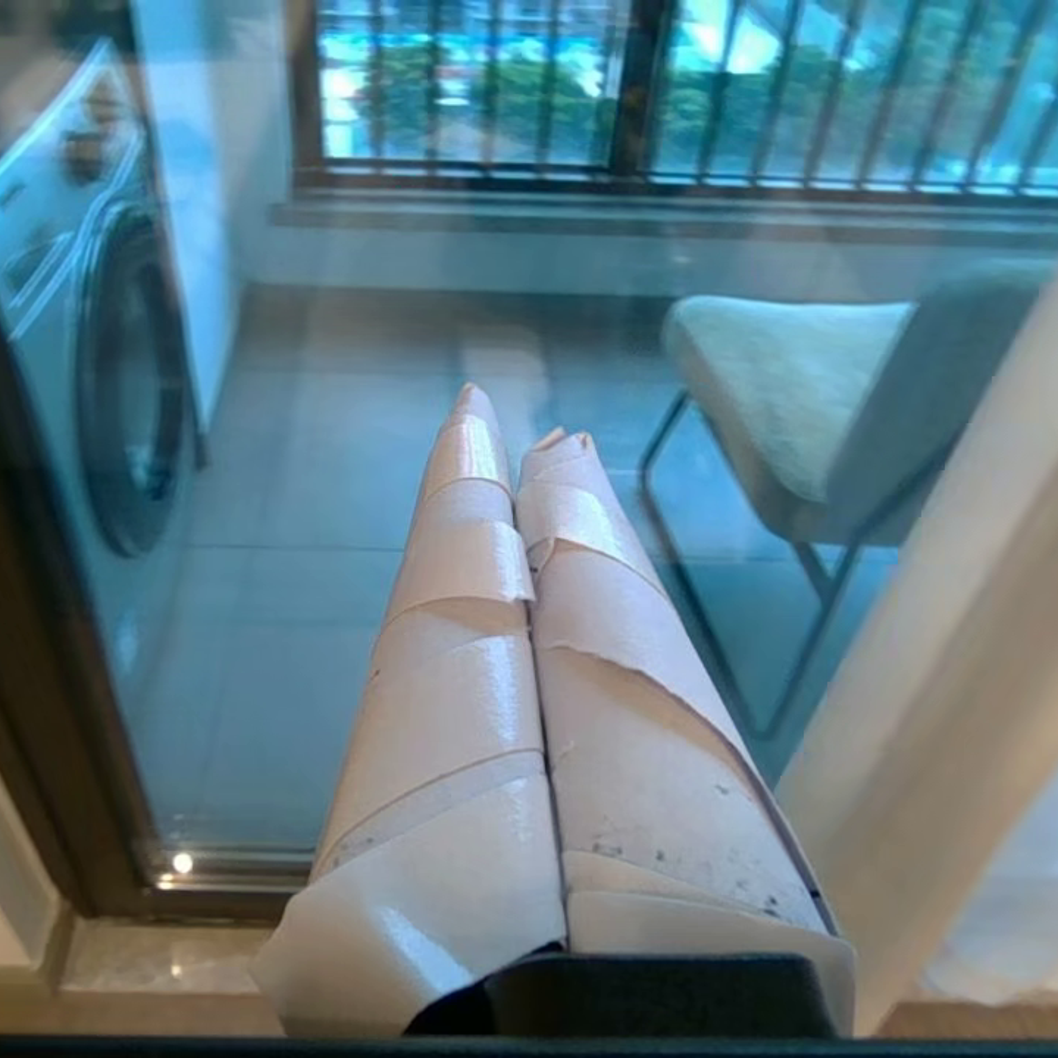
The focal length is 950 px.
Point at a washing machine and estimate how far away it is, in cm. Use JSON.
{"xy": [58, 203], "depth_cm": 59.1}
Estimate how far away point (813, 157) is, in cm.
56.6
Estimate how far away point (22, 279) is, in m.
0.619
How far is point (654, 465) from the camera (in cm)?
73.0
